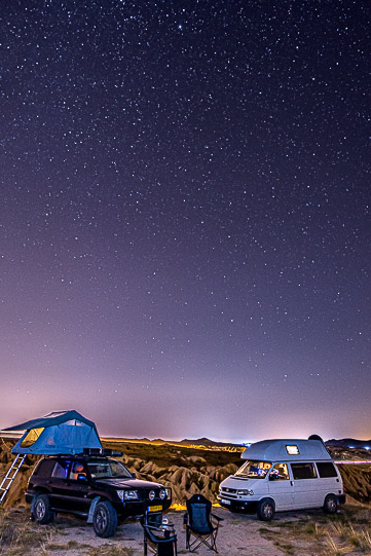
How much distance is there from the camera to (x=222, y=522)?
1344cm

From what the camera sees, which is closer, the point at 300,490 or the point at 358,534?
the point at 358,534

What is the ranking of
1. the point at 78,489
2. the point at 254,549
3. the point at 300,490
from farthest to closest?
1. the point at 300,490
2. the point at 78,489
3. the point at 254,549

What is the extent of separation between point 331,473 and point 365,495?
39.3 ft

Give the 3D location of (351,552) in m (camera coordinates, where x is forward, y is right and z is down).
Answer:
(9.97, 3.51, 5.88)

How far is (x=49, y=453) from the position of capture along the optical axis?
556 inches

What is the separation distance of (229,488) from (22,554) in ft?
23.4

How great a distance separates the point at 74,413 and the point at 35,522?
3.13 m

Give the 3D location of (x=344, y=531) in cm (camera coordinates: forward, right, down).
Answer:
(1192, 401, 650)

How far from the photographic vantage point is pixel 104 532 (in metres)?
11.0

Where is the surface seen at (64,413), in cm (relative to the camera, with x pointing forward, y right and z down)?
(1394, -363, 416)

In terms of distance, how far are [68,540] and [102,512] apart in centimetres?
97

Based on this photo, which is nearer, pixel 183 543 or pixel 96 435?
pixel 183 543

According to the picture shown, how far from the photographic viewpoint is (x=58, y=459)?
43.0 ft

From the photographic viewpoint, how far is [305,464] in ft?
49.4

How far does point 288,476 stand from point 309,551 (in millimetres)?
4447

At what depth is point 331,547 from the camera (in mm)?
10185

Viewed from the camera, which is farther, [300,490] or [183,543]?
[300,490]

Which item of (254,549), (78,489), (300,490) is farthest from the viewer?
(300,490)

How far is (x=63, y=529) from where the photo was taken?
12012 millimetres

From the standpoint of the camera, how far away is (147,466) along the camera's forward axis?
27.5m

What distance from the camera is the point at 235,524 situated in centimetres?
1320

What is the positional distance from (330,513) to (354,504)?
3223mm
